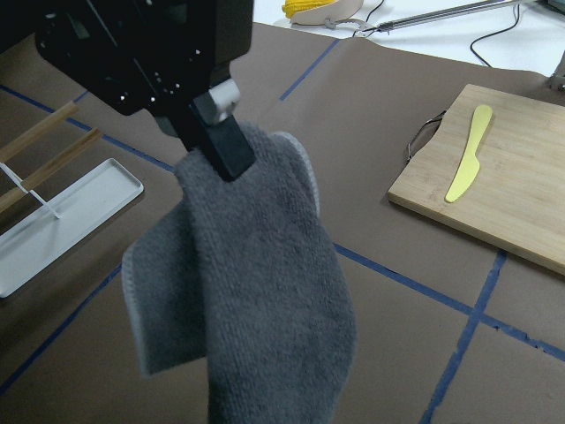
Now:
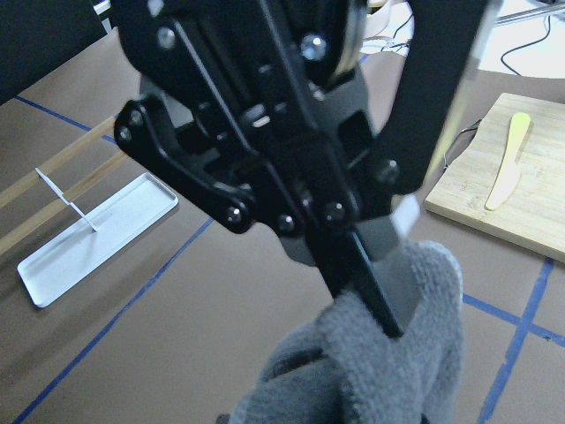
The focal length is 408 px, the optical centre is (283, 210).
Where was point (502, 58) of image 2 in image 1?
[472, 47]
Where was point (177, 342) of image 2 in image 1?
hidden
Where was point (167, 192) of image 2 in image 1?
[132, 179]
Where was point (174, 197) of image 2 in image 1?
[139, 184]
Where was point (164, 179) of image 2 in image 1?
moved
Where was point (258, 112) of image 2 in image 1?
moved
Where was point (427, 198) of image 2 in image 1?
[391, 189]
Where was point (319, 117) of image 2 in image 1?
moved
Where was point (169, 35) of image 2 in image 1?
moved
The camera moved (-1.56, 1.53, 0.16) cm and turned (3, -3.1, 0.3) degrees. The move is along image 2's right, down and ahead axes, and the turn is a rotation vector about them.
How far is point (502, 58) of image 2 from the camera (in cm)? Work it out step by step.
In image 1: (472, 47)
Lens distortion: small
With the camera's turn undone = (472, 47) rotated by (-3, 3.1, -0.3) degrees = (495, 66)
Shift in y = 66 − 58 = 8 px, too small to triangulate
Depth ≈ 84.5 cm
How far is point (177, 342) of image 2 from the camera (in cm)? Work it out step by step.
In image 1: hidden, so can't triangulate
Depth ≈ 47.4 cm
